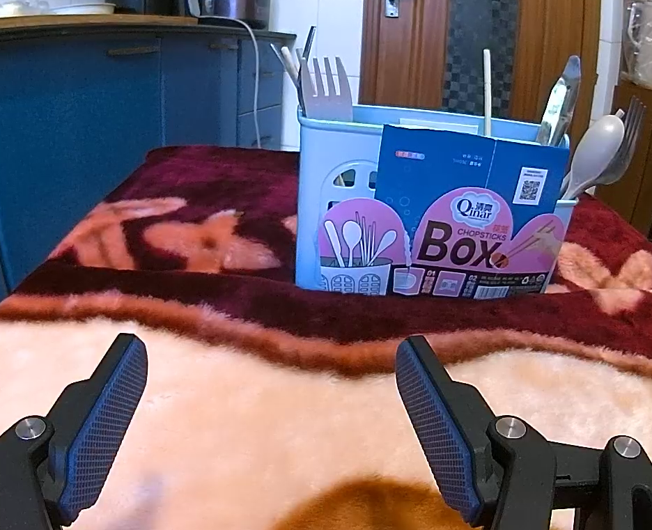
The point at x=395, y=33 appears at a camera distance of 1326 mm.
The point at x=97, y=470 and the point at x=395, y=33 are 1537 mm apart.
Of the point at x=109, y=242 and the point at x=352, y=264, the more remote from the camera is the point at x=109, y=242.
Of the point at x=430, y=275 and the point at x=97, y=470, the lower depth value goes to the point at x=97, y=470.
